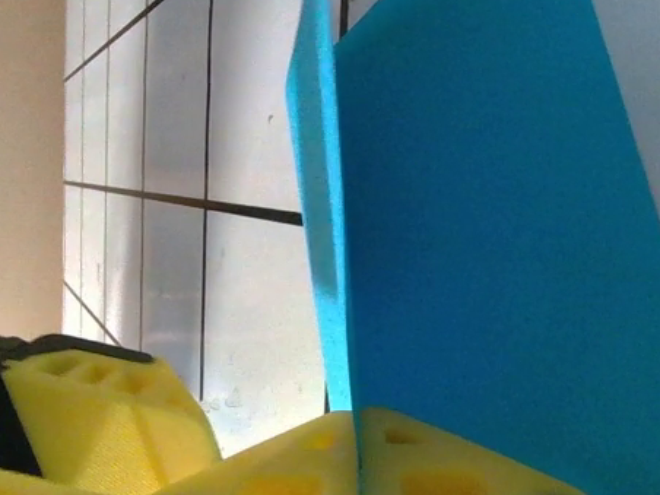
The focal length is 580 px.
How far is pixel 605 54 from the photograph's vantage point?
0.087 m

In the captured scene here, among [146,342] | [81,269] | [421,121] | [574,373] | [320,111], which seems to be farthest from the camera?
[81,269]

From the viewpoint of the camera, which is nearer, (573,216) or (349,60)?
(573,216)

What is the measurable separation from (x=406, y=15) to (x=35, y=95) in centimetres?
60.2

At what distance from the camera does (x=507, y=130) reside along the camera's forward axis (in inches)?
4.04

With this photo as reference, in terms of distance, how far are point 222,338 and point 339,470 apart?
6.37 inches

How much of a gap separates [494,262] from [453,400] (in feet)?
0.099

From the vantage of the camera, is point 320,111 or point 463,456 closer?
point 463,456

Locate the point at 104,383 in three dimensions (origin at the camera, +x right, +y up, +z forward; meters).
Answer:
(-0.060, -0.036, 0.156)

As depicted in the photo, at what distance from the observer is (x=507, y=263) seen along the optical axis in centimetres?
10.5

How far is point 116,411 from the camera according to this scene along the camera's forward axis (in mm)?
148

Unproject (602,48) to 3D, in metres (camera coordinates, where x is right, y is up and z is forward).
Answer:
(0.042, 0.031, 0.087)

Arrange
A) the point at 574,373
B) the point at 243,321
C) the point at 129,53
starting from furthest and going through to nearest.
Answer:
the point at 129,53, the point at 243,321, the point at 574,373

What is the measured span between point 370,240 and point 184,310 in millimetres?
153

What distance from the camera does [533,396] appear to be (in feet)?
0.330

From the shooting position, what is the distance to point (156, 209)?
0.989 feet

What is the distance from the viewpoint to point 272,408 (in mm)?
190

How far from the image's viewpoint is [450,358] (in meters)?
0.117

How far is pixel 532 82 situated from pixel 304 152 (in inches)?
2.91

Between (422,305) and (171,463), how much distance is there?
7.8cm

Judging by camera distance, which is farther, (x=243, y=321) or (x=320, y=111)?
(x=243, y=321)

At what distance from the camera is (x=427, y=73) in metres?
0.118

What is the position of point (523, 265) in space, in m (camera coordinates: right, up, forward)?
(0.034, -0.003, 0.102)
